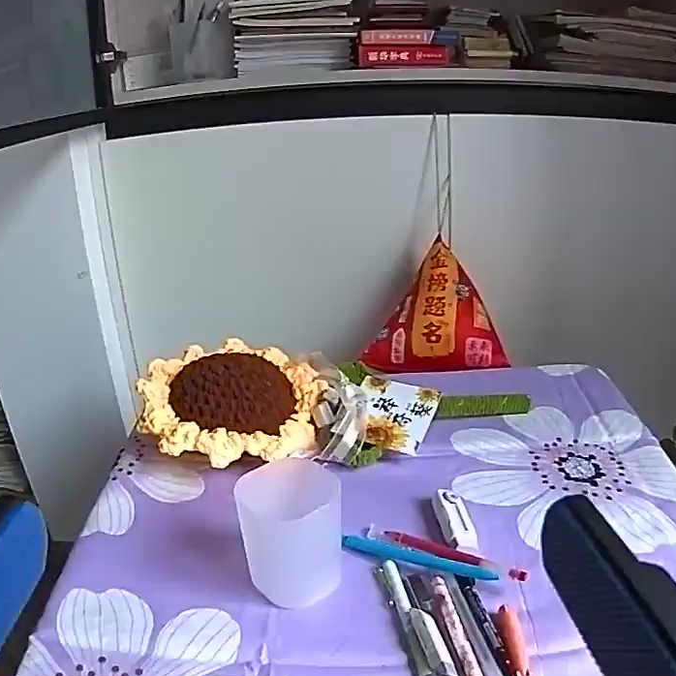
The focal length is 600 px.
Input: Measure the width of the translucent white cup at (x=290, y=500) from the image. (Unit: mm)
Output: 71 millimeters.
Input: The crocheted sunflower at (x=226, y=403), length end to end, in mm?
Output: 194 millimeters.
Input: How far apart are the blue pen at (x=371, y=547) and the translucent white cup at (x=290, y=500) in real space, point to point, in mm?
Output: 87 millimeters.
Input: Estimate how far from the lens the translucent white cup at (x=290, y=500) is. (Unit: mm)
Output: 443 millimeters.
